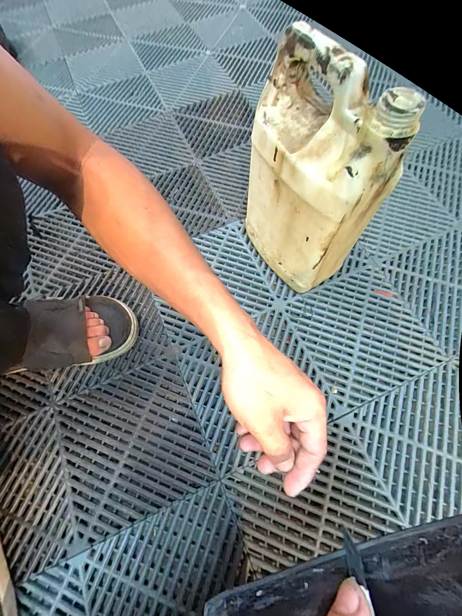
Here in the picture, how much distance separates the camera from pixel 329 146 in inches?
10.96

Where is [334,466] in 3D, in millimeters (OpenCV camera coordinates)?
(145, 221, 381)

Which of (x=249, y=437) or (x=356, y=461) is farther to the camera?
(x=356, y=461)

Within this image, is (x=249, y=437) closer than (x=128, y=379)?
Yes

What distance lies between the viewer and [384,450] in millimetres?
390

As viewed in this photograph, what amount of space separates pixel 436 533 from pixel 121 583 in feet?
1.283

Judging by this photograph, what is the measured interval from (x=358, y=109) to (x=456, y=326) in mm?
391

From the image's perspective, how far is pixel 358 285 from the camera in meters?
0.493

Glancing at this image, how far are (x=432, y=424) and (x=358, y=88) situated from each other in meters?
0.441

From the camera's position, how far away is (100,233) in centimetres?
26.0

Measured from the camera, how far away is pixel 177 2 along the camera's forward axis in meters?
1.092

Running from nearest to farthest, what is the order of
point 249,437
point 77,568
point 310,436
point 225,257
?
point 310,436 → point 249,437 → point 77,568 → point 225,257

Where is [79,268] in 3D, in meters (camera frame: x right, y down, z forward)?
(-0.291, -0.075, 0.526)

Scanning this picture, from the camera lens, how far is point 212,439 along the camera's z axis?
0.404 meters

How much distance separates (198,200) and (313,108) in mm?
327

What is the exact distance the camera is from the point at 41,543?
36.0 cm

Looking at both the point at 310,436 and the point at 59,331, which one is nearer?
the point at 310,436

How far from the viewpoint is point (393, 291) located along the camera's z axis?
0.486 metres

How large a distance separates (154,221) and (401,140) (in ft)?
0.764

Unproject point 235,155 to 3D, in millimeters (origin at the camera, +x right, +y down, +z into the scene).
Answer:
(11, -355, 637)

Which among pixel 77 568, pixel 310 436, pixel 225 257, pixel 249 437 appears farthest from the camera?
pixel 225 257

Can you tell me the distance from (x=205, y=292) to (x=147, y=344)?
26.8 centimetres

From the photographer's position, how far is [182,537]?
0.361 meters
